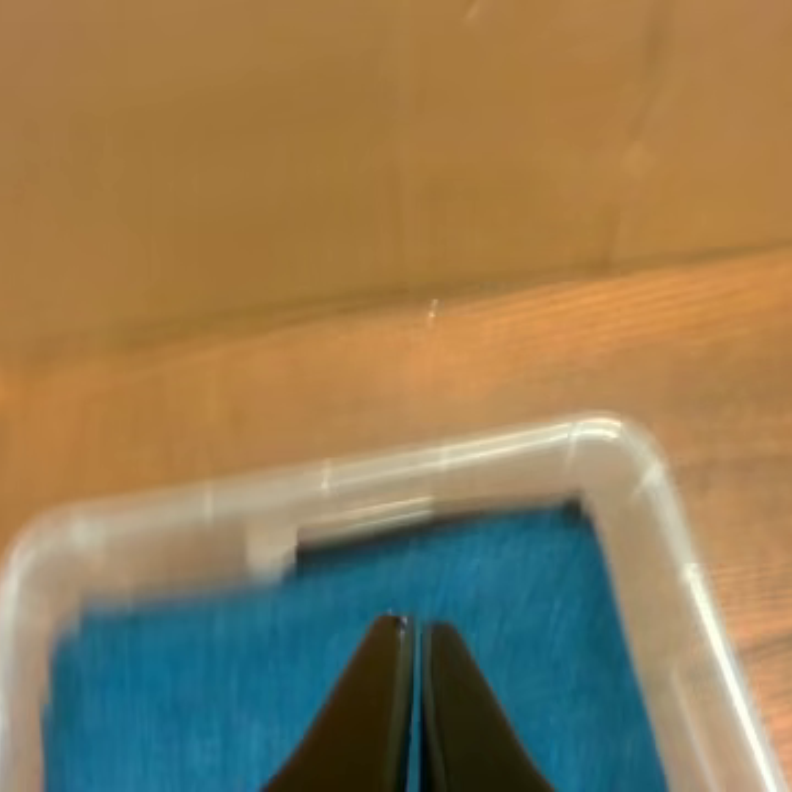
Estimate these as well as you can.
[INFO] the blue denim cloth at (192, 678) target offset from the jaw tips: 3.3 in to the left, 5.7 in down, 5.0 in forward.
